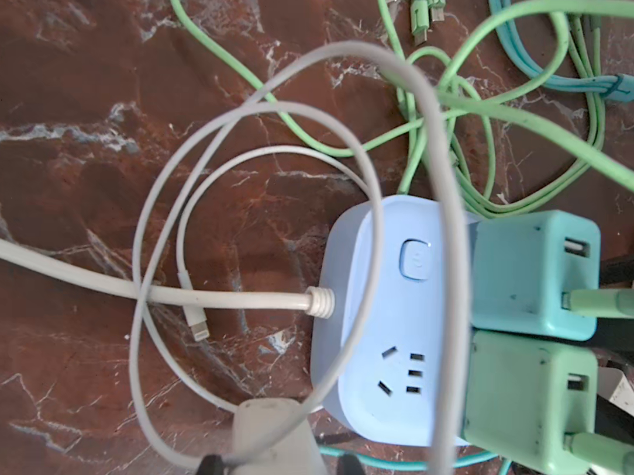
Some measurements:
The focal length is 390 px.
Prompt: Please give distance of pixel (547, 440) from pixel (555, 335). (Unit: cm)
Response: 3.2 centimeters.

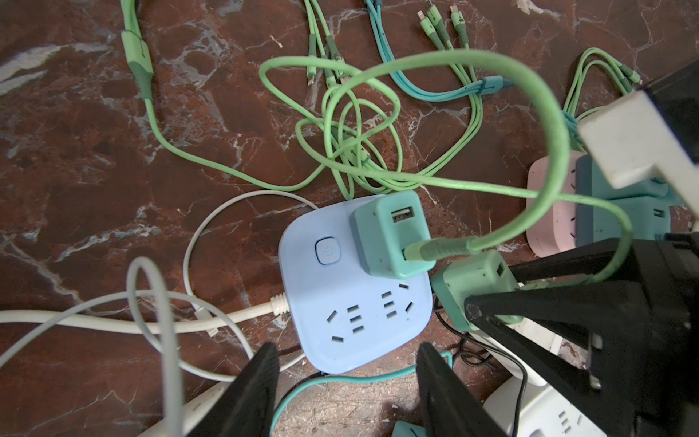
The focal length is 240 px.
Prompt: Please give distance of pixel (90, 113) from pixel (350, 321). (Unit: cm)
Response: 21.1 centimeters.

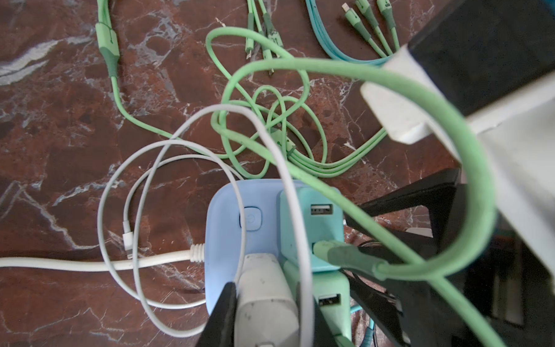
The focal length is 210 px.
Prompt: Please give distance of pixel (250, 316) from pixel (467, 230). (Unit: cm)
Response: 6.6 centimeters.

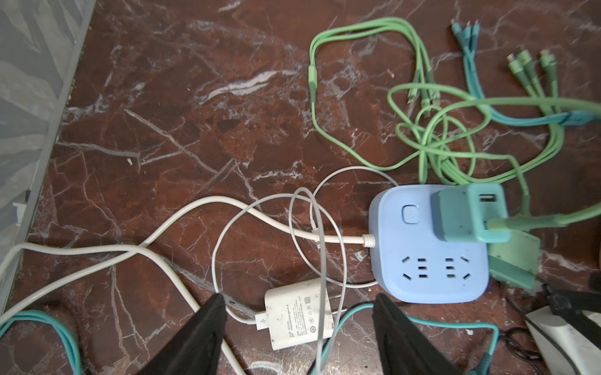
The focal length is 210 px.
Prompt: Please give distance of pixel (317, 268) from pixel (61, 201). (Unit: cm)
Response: 30.2 centimeters.

